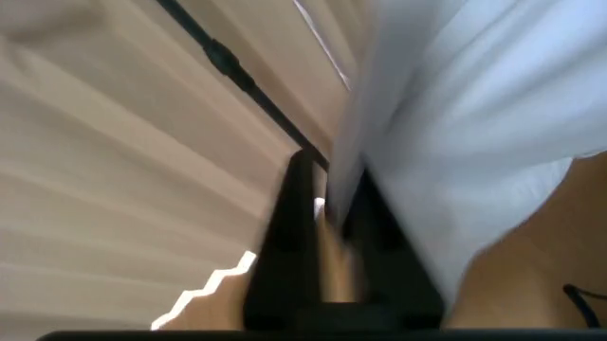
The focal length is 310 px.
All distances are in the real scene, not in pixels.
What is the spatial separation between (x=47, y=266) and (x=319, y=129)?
0.895 metres

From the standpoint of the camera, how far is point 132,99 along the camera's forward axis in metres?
0.632

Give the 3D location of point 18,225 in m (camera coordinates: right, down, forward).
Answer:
(-0.693, 0.140, 0.760)

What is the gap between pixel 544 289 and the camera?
31.51 inches

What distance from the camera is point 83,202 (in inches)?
30.87

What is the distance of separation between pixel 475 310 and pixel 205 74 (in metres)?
0.928

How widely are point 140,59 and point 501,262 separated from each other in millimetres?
1037

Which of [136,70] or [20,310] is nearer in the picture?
[136,70]

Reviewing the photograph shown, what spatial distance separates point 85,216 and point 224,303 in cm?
72.4

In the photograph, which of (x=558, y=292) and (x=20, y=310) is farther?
(x=20, y=310)

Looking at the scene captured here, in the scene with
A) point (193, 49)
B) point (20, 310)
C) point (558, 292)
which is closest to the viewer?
point (193, 49)

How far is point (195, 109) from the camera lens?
73.0cm

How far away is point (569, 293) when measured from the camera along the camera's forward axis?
0.776m

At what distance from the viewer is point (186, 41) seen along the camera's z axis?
59.4 cm

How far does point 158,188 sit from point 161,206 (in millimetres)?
72

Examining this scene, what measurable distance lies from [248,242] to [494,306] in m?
0.836

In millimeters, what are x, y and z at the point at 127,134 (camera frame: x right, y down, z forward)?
(-393, -78, 705)

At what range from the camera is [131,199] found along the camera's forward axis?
2.729 ft

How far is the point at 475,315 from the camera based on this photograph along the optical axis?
0.852m

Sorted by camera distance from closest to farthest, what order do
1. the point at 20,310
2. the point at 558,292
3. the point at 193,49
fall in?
the point at 193,49 → the point at 558,292 → the point at 20,310

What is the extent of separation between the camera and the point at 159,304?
133.3cm

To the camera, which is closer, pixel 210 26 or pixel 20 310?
pixel 210 26

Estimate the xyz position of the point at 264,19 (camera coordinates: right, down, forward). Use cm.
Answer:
(-7.5, -30.8, 63.9)
